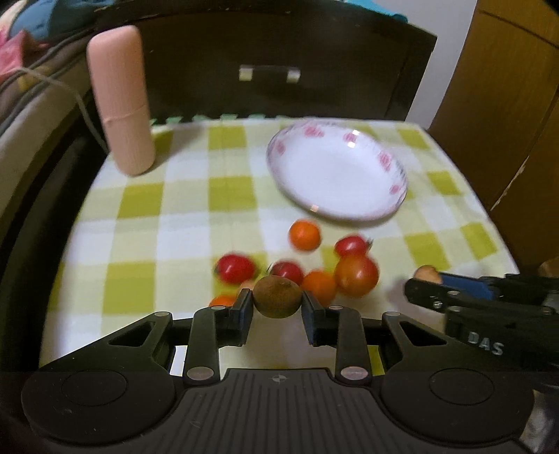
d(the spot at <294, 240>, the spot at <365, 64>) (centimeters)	32.2
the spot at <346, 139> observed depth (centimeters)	36.1
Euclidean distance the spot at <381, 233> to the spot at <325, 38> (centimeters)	29.8
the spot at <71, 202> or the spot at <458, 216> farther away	spot at <458, 216>
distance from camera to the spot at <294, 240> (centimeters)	25.8
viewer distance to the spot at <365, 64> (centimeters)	34.2
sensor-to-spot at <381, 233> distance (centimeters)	29.5
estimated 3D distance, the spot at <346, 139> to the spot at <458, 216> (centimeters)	20.9
